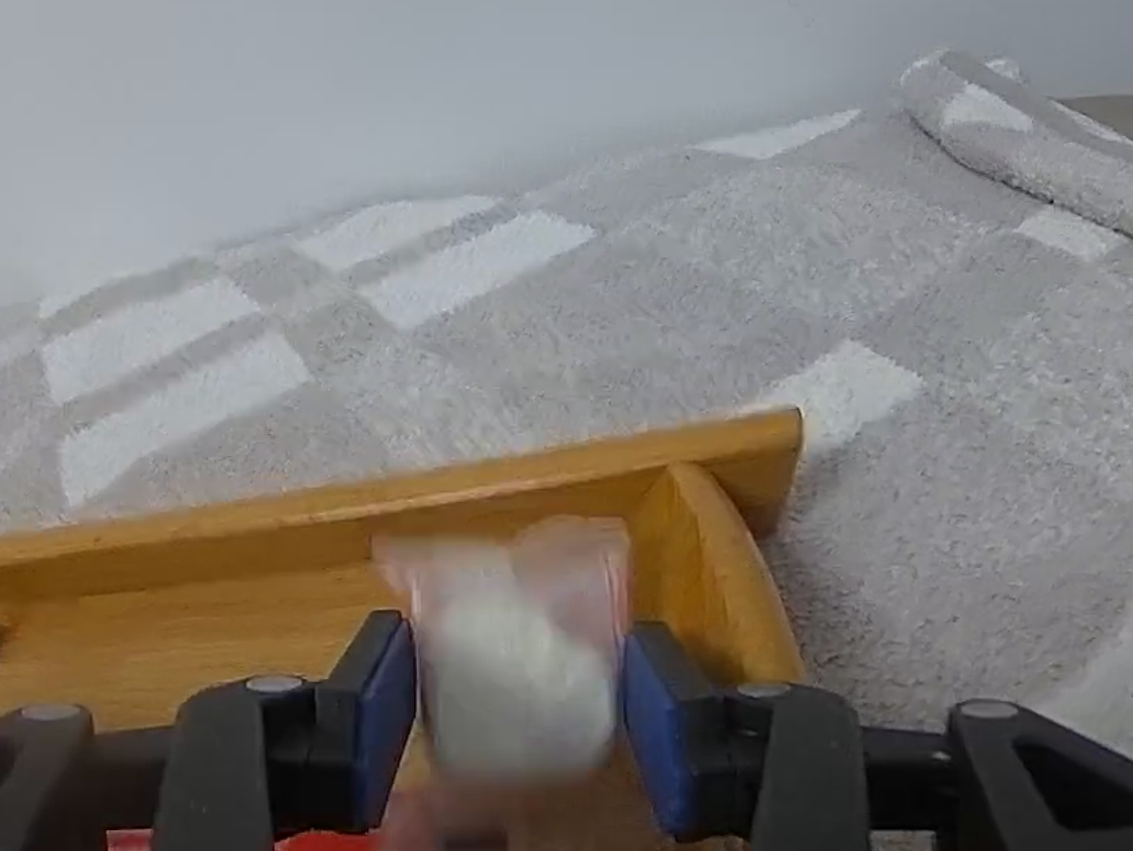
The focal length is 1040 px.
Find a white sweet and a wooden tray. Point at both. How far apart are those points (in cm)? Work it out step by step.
White sweet: pixel (518, 695), depth ≈ 13.4 cm
Wooden tray: pixel (133, 614), depth ≈ 25.0 cm
Difference across the image ≈ 9.9 cm
Depth difference = 25.0 - 13.4 = 11.6 cm
Total distance = sqrt(difference across the image^2 + depth difference^2) = sqrt(9.9^2 + 11.6^2) = 15.3 cm
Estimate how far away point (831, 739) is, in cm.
8.6
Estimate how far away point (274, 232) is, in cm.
53.8
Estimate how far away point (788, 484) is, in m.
0.22
